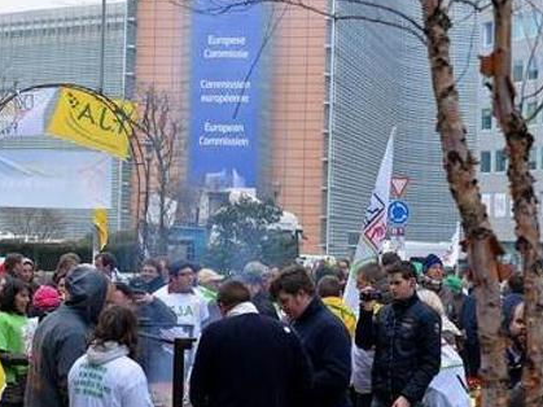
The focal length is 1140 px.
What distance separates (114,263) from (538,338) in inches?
458

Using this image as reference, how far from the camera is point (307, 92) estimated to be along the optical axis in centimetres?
5930

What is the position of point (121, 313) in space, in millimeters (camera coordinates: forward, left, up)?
(6186, 820, -598)

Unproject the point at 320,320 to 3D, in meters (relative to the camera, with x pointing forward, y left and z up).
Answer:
(6.99, -0.30, -0.72)

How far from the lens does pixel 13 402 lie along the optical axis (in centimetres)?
856

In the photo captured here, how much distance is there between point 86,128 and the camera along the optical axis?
55.3 feet

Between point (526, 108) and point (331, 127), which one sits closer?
point (526, 108)

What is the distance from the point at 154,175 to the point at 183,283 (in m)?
37.9

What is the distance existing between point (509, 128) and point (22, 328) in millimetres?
5886

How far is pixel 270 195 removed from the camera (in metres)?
59.0

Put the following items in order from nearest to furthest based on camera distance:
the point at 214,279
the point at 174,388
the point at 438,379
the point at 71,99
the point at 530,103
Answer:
the point at 530,103
the point at 174,388
the point at 438,379
the point at 214,279
the point at 71,99

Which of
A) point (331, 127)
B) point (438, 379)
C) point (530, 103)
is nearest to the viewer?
point (530, 103)

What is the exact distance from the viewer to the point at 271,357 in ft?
20.3

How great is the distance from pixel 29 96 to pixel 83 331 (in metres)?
11.1

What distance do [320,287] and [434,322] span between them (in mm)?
2296

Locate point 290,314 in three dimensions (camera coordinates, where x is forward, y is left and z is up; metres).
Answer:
(7.12, -0.12, -0.69)

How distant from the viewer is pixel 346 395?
702 centimetres

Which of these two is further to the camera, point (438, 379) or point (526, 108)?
point (438, 379)

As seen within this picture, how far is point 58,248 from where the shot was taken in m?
43.8

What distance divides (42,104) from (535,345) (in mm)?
14094

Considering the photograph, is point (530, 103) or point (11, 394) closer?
point (530, 103)

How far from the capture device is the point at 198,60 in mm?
46864

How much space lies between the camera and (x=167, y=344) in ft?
25.9
